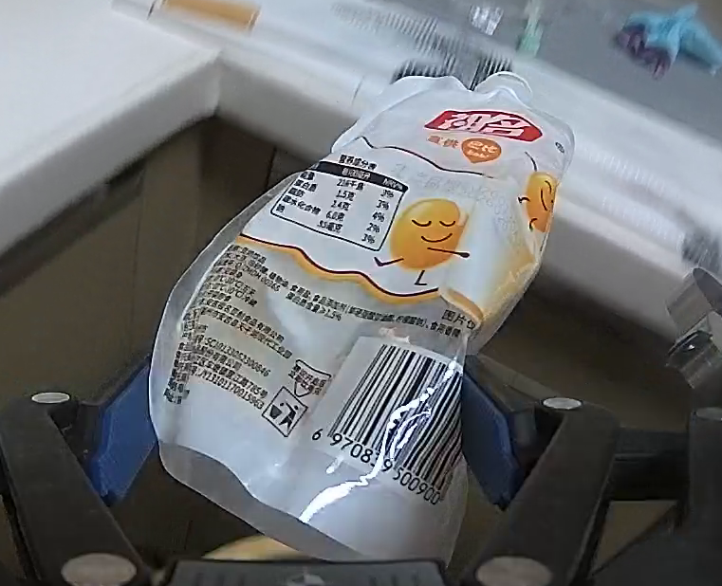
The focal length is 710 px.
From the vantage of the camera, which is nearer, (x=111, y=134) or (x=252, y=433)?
(x=252, y=433)

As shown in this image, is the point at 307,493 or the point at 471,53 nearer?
the point at 307,493

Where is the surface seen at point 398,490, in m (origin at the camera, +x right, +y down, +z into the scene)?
(0.007, 0.038, 0.131)

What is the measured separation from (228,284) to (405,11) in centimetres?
37.5

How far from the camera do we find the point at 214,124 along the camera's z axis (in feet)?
1.41

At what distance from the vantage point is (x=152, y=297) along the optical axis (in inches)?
18.97

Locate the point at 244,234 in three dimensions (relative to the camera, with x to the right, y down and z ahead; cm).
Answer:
(-2.7, -1.4, 16.4)

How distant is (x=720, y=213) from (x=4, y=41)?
1.337ft

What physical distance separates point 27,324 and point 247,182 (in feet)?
0.56

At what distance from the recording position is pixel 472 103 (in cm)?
21.0

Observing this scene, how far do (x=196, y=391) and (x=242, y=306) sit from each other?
0.02 m

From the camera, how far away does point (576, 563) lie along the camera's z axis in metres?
0.07

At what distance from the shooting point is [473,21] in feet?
1.60

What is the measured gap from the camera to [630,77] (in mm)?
518

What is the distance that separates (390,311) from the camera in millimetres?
149

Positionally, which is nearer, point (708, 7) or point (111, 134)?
point (111, 134)

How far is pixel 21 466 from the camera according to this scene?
8.0 centimetres

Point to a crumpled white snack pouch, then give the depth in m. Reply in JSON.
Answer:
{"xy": [356, 296], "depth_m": 0.152}
